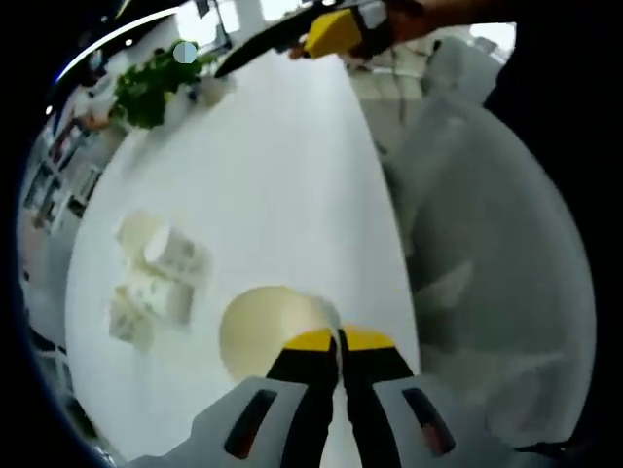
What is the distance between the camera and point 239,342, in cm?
About 8.9 centimeters
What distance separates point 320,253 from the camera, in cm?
About 24.4 centimeters
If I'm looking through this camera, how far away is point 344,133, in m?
About 0.337 meters
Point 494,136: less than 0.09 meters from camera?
No
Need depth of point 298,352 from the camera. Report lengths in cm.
About 8.1 centimeters
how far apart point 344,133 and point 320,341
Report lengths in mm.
About 345 millimeters
